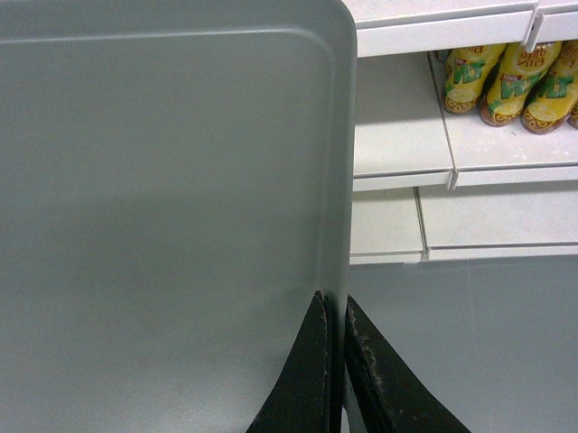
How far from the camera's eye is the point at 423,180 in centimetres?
65.1

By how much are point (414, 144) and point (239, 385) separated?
2.107 ft

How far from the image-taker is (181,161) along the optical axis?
0.13 metres

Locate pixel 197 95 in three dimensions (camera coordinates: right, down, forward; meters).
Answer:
(-0.038, -0.050, 0.142)

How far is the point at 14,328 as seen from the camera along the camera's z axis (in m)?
0.11

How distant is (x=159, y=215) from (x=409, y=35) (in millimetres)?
349

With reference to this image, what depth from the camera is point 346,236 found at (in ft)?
0.35

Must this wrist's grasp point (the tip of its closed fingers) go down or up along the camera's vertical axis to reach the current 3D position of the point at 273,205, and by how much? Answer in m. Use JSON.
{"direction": "up", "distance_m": 0.029}

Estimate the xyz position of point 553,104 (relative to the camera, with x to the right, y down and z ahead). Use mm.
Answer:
(408, -188, 570)

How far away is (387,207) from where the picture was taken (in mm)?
867

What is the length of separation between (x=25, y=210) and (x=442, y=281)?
90.4 centimetres

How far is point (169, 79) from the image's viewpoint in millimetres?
147

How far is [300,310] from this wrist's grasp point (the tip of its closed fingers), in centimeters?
0.9

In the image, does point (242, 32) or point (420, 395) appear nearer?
point (420, 395)

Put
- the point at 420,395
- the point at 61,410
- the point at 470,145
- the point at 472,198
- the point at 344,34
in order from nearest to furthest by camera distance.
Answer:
the point at 420,395
the point at 61,410
the point at 344,34
the point at 470,145
the point at 472,198

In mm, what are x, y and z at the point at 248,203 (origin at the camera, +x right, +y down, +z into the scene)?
(-15, -7, 121)

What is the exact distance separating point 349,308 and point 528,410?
0.91m

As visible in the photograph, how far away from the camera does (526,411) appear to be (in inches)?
29.85

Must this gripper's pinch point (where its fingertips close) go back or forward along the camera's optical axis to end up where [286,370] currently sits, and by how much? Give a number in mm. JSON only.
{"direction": "back", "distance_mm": 30}

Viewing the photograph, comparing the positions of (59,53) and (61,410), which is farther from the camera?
(59,53)

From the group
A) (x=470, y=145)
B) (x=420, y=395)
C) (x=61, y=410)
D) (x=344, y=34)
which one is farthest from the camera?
(x=470, y=145)

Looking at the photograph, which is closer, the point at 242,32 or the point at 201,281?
the point at 201,281

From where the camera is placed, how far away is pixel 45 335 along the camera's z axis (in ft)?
0.35

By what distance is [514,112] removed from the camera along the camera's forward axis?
0.61m

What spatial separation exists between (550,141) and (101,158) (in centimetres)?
73.1

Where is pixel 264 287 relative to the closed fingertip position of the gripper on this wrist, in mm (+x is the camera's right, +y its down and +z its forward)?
(-18, -4, 8)

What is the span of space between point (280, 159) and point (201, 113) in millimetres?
38
